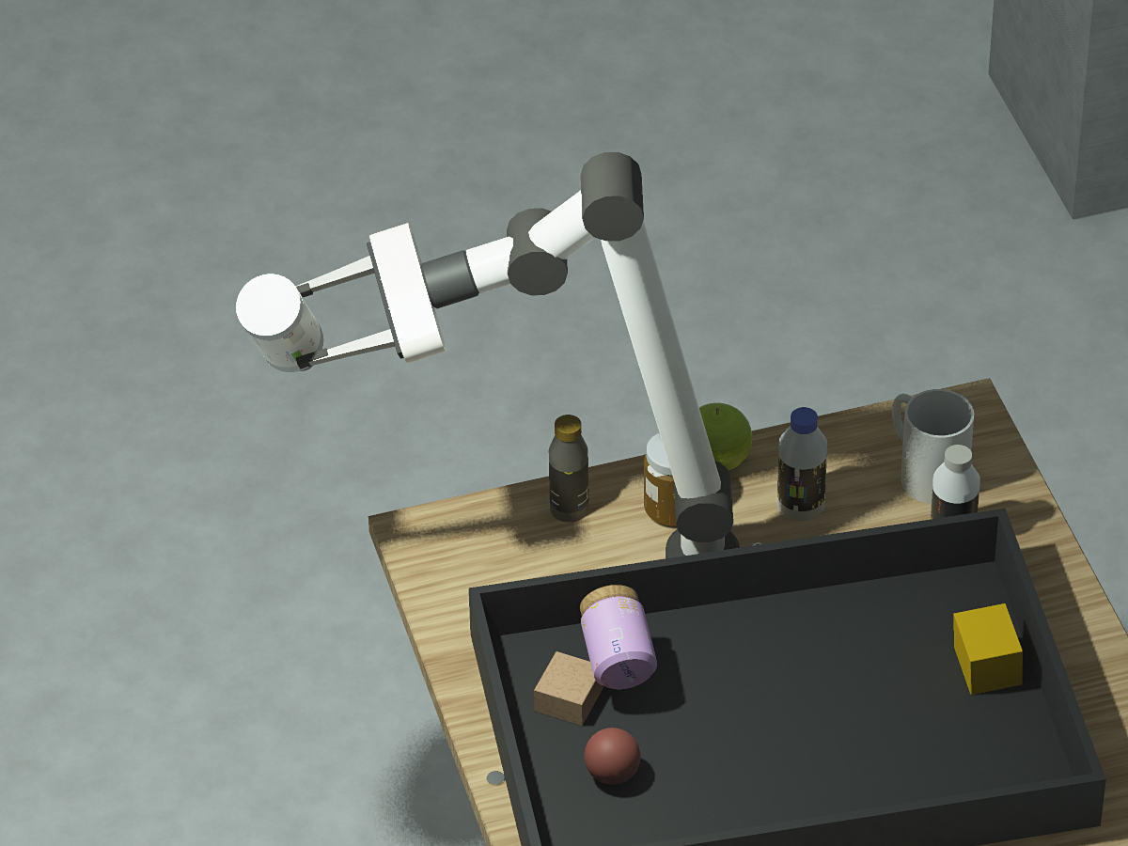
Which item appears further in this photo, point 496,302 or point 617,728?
point 496,302

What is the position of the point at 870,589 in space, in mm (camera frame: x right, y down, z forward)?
(339, 184, 4734)

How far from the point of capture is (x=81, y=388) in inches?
236.40

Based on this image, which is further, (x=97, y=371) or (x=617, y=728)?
(x=97, y=371)

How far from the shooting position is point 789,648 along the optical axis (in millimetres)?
4674

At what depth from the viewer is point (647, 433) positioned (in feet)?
19.445

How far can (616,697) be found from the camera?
4.625 metres

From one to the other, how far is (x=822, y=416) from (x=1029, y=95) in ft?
4.890

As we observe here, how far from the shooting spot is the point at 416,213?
6257mm

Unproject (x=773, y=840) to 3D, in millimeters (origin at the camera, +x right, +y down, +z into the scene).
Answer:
(215, 429, 4406)

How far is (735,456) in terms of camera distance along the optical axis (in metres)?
4.831

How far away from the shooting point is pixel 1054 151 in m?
6.239

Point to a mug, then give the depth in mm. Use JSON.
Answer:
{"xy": [930, 435], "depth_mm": 4759}

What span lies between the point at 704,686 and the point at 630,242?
0.536 metres

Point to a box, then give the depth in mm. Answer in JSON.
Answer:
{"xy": [567, 689], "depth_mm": 4588}

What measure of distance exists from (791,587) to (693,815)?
13.39 inches

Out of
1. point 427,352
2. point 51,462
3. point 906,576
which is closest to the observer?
point 427,352

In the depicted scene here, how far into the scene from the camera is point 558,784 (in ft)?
14.892

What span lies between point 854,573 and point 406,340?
614 millimetres
